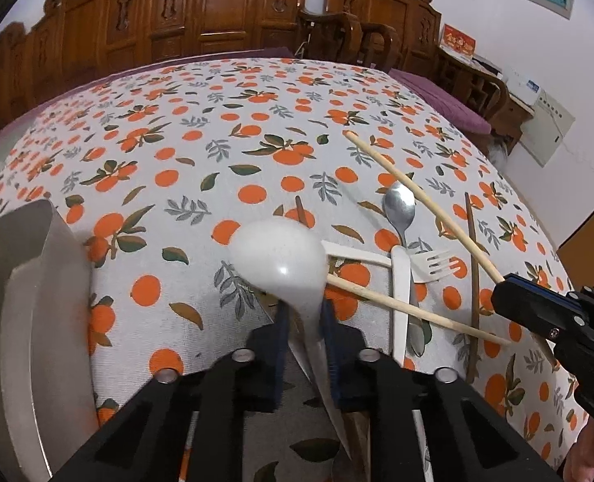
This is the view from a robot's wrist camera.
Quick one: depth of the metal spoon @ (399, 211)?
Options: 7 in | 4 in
7 in
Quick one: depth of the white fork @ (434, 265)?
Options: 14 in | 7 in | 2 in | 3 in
7 in
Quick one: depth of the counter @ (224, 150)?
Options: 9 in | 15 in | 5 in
9 in
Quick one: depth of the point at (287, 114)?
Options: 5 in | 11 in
11 in
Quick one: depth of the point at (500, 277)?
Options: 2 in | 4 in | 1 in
4 in
